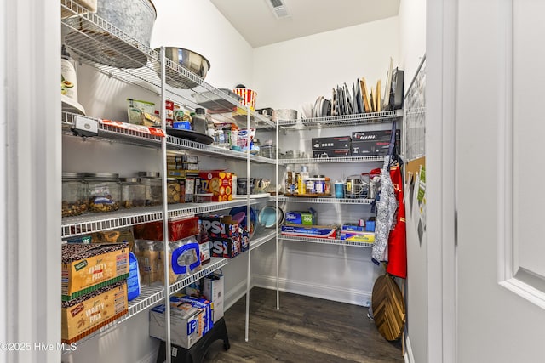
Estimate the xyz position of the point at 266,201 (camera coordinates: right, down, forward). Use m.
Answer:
(-0.06, 0.22, 2.47)

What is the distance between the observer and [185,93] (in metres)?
1.75

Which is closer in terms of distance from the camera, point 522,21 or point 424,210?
point 522,21

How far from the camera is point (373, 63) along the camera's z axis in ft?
7.55

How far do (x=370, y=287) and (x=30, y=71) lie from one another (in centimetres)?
266

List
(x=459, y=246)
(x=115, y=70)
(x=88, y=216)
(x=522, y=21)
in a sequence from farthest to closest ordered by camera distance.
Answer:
(x=115, y=70) > (x=88, y=216) > (x=459, y=246) > (x=522, y=21)

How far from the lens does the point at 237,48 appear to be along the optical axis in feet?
8.13

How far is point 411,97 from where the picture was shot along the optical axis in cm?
151

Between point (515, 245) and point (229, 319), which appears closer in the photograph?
point (515, 245)

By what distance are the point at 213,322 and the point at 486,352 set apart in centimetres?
157

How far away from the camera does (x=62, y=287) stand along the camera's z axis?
74 cm

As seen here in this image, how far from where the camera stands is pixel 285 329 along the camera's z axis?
6.30ft

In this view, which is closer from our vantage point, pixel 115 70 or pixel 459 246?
pixel 459 246

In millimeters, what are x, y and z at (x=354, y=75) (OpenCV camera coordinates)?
(842, -1091, 2371)

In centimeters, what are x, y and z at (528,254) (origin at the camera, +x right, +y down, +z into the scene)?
(38, 11, 35)

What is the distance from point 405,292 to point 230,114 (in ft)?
6.79

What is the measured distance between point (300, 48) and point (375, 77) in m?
0.90

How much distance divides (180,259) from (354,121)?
189cm

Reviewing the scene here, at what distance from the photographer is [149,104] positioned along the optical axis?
128 cm

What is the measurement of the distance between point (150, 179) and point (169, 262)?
18.2 inches

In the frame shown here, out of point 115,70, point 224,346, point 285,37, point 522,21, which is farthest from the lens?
point 285,37

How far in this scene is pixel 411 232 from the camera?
4.83 ft

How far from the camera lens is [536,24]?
1.08 ft
